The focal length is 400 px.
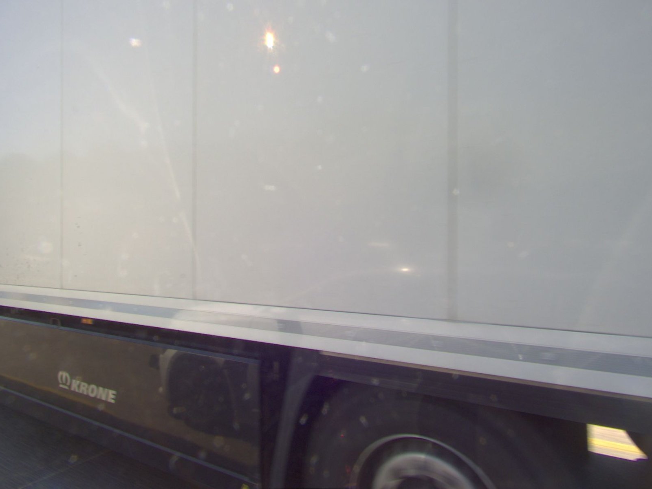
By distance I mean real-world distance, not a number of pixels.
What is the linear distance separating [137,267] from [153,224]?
24cm

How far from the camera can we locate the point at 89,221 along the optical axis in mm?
2288

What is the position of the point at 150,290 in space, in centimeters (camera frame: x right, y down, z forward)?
(-95, 23, 201)

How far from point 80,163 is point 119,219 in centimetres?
51

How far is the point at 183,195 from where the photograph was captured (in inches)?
76.5

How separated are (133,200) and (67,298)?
774 mm

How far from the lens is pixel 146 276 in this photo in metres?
2.05

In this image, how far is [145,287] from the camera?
2026mm

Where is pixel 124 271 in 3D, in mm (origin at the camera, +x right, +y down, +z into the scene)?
(-1146, 141, 2119)

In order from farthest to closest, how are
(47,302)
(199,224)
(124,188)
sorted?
(47,302), (124,188), (199,224)

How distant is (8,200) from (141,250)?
151 centimetres

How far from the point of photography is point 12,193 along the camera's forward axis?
8.95 feet

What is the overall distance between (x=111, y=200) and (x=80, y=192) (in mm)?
294

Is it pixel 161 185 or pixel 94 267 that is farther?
pixel 94 267

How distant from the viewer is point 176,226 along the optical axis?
1.98m

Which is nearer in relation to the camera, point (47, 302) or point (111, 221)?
point (111, 221)

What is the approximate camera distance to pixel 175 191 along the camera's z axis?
195 centimetres

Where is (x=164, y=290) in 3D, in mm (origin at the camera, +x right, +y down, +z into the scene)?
(-863, 224, 1975)

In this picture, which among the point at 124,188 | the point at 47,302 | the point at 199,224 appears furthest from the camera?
the point at 47,302

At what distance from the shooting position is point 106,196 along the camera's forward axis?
2224mm

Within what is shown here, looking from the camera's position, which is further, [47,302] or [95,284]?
[47,302]

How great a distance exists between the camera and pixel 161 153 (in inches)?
79.2

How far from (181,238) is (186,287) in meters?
0.24
